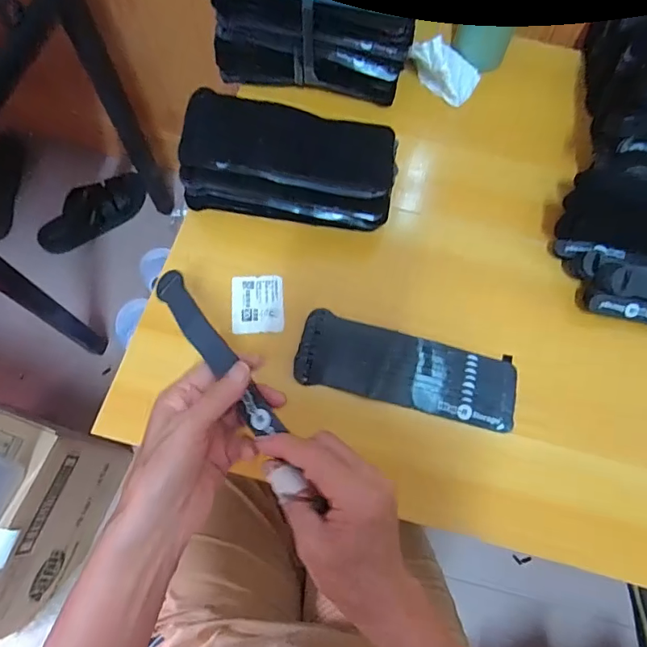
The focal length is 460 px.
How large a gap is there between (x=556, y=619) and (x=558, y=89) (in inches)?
33.34

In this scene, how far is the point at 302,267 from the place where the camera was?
46.0cm

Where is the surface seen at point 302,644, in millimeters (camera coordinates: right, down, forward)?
(-18, 277, 398)

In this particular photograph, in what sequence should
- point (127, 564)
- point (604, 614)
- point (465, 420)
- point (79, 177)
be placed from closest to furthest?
point (127, 564) < point (465, 420) < point (604, 614) < point (79, 177)

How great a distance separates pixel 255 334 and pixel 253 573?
258mm

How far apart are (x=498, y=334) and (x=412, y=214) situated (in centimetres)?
15.6

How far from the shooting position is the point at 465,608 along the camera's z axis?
0.803 m

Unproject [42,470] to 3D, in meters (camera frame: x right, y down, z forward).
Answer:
(-0.368, 0.193, 0.604)

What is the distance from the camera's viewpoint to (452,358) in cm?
43.0

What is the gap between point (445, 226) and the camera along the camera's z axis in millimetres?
502

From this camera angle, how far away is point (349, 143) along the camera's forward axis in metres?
0.445

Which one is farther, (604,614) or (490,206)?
(604,614)

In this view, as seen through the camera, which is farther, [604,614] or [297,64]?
[604,614]

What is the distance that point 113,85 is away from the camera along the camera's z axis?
0.760 meters

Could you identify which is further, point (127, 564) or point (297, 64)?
point (297, 64)

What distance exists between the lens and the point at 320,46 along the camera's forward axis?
48.0cm

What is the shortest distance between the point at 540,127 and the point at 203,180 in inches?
15.27

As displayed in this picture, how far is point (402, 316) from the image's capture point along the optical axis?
462mm

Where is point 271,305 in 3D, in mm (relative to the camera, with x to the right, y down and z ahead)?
(-51, -18, 449)

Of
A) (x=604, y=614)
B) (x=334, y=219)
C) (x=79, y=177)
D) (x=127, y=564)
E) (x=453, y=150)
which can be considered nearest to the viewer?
(x=127, y=564)

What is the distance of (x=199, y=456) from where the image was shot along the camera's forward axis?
28.1cm

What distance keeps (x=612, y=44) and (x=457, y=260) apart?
29.4 cm

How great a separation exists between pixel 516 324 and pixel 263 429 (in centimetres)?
29.0
